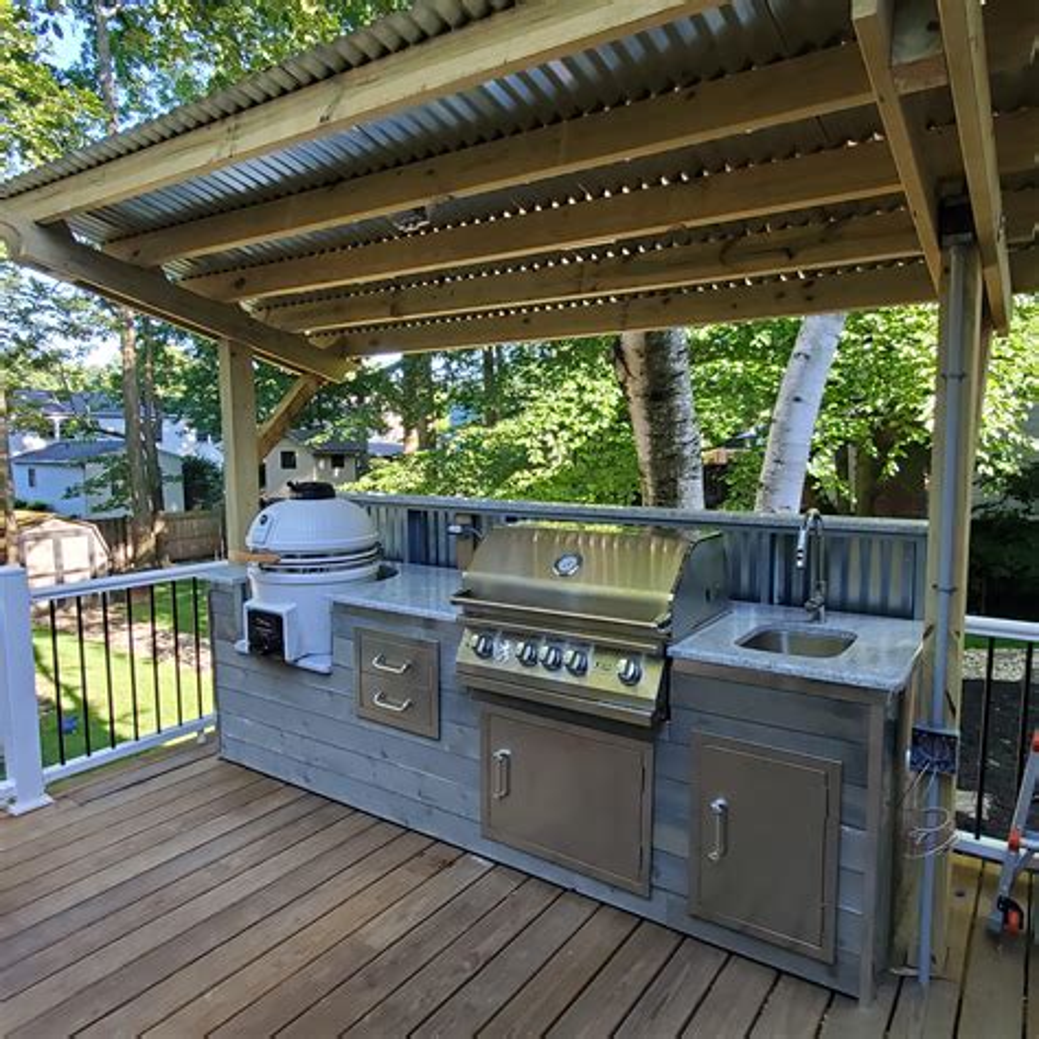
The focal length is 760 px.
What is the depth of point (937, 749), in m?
2.02
